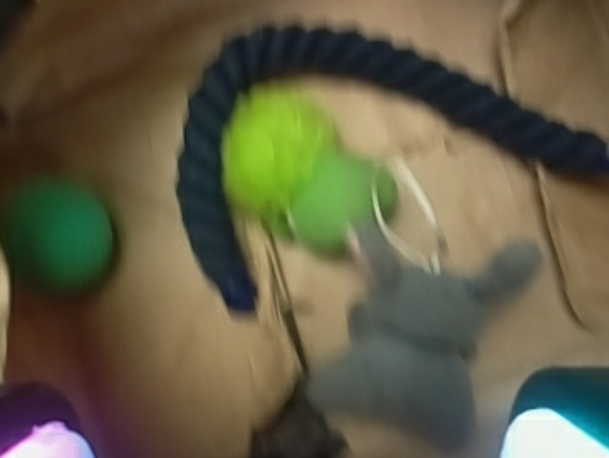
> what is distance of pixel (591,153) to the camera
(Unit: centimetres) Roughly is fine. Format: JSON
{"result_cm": 19}
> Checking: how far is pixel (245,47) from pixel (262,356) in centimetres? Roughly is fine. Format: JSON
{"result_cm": 11}
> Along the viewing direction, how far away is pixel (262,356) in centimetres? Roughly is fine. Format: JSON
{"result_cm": 21}
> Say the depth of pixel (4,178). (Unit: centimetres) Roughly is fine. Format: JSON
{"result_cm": 22}
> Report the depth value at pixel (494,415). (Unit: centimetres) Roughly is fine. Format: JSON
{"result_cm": 21}
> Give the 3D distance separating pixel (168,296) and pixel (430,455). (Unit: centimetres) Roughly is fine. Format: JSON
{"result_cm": 12}
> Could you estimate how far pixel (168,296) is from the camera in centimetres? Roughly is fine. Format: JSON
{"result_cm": 22}
